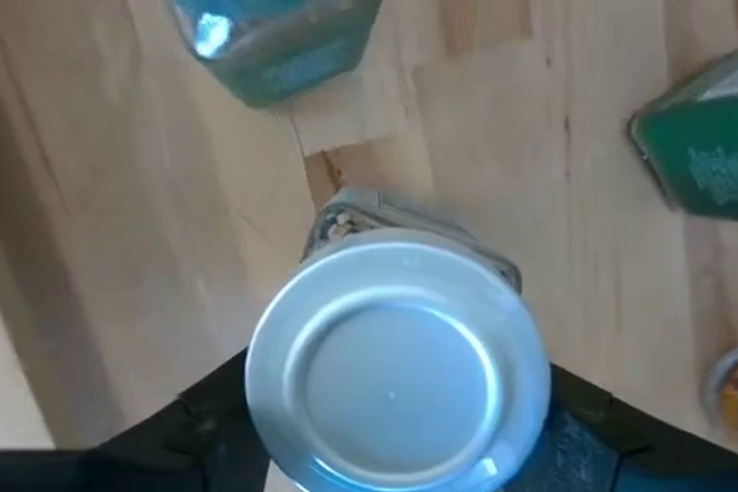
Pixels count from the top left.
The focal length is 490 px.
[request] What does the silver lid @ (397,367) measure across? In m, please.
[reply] 0.045 metres.
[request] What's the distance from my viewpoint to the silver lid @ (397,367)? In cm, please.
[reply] 7.2 centimetres.
